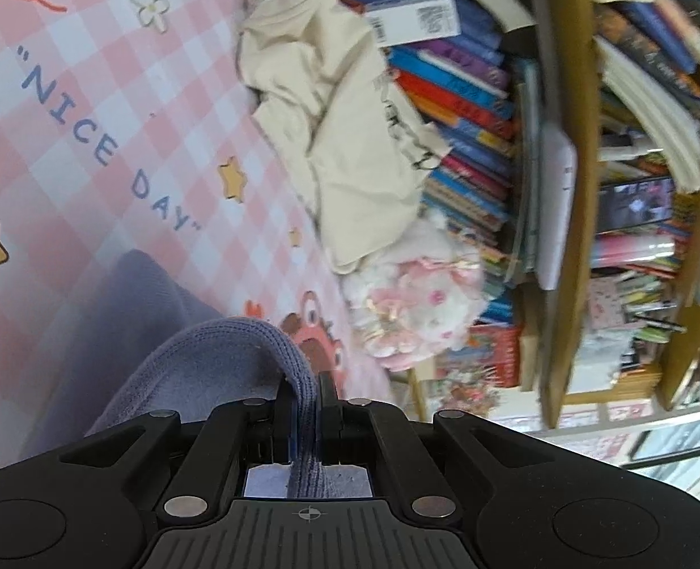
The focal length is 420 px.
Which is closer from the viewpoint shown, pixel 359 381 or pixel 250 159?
pixel 250 159

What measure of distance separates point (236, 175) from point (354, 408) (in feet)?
0.786

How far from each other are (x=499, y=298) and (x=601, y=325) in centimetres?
20.1

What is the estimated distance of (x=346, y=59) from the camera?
0.354 meters

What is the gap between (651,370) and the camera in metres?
0.734

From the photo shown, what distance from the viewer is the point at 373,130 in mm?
416

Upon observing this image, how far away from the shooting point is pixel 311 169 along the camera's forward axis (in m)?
0.402

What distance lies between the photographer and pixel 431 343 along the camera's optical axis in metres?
0.553

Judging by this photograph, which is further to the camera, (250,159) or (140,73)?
(250,159)

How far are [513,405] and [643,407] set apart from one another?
33.1 centimetres

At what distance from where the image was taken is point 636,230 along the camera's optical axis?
1.718 feet

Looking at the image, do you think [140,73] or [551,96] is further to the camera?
[551,96]

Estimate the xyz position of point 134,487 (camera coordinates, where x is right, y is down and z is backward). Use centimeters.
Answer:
(-3.8, 3.7, -6.3)

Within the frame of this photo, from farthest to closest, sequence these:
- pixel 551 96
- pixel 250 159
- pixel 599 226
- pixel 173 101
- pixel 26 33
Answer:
pixel 599 226 > pixel 551 96 > pixel 250 159 > pixel 173 101 > pixel 26 33

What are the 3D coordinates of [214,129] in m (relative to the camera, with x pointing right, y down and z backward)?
(-0.095, -0.110, -0.276)

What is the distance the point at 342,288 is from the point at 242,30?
309mm

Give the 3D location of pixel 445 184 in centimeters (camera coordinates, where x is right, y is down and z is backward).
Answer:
(12.9, -13.3, -54.7)

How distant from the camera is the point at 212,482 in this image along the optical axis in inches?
2.56

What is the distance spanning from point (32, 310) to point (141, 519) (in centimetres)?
12.9

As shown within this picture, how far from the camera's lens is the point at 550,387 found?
794 mm

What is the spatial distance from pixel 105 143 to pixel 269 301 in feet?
0.619

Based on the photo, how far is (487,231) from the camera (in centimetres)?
61.4

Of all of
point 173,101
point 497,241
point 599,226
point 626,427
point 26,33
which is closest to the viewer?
point 26,33
